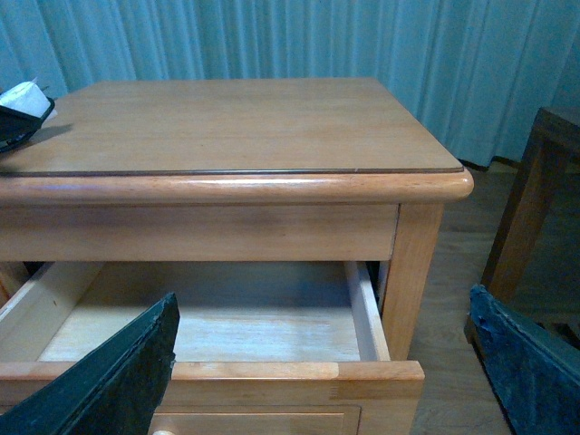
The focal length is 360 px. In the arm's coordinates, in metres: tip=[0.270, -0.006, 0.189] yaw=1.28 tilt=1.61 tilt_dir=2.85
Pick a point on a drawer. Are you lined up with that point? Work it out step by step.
Drawer: at (283, 349)
Where the gripper would land, going straight down: (318, 392)
Gap right in the picture ≈ -0.023 m
Gap up in the picture ≈ 0.191 m
Picture right, in the arm's axes = (cos(yaw), sin(yaw)) = (cos(1.28), sin(1.28)) = (0.287, 0.958)
Picture up, in the arm's axes = (-sin(yaw), cos(yaw)) = (-0.958, 0.287)
Move = gap right * picture right + gap up * picture up = -0.023 * (0.287, 0.958) + 0.191 * (-0.958, 0.287) = (-0.190, 0.033) m
Target = tip + move = (0.270, -0.006) + (-0.190, 0.033) = (0.080, 0.027) m
Length of the move = sqrt((-0.190)^2 + 0.033^2) = 0.193 m
Lined up (within 0.02 m)? 0.193 >= 0.02, so no
